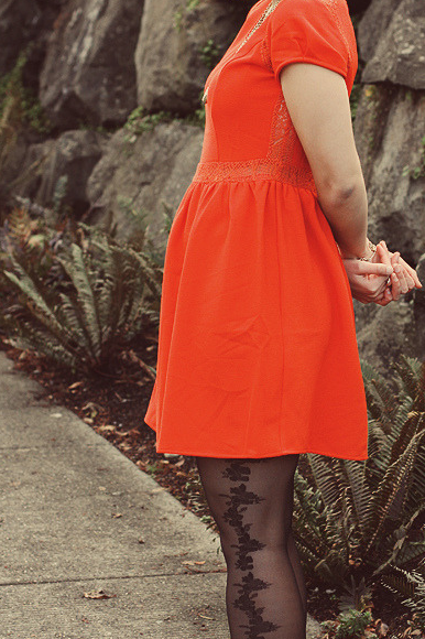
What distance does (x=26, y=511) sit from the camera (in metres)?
3.72

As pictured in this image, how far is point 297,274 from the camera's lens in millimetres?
2139

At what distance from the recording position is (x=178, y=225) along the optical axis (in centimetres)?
230

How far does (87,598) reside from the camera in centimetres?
316

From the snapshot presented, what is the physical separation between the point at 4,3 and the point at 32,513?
6.46 meters

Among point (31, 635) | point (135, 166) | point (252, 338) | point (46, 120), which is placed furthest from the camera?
point (46, 120)

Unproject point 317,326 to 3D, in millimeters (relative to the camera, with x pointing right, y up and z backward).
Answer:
(208, -14, -2152)

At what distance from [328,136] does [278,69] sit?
16cm

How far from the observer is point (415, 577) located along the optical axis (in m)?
2.51

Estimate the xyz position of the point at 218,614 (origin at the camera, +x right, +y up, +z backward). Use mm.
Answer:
(17, -834, -3101)

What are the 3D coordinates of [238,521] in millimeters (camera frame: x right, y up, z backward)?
(52, -403, -2179)

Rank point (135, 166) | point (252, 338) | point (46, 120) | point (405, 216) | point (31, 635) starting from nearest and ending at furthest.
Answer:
point (252, 338) < point (31, 635) < point (405, 216) < point (135, 166) < point (46, 120)

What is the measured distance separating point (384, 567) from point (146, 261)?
7.93 ft

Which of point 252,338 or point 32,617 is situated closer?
point 252,338

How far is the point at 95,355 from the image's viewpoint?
16.6 feet

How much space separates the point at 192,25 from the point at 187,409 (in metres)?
4.67

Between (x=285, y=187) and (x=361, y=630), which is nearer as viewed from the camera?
(x=285, y=187)

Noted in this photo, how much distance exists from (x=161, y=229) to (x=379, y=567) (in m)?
3.33

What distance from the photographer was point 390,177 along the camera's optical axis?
4.62 meters

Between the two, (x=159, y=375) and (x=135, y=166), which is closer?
(x=159, y=375)

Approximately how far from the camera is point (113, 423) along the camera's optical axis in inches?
187

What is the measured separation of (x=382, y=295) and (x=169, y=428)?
1.79 feet

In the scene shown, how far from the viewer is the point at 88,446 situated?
14.3ft
